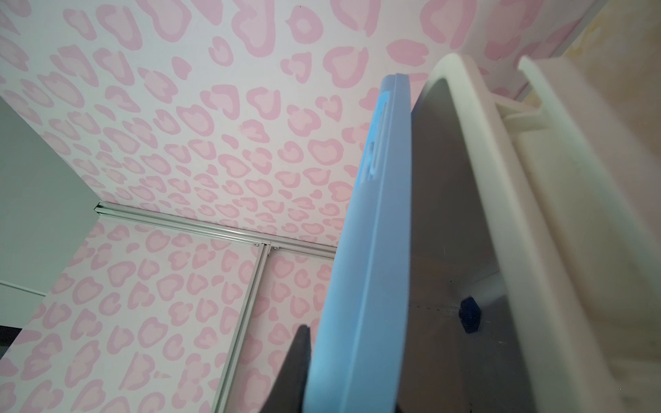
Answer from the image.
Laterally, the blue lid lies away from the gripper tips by 8 mm to the right.
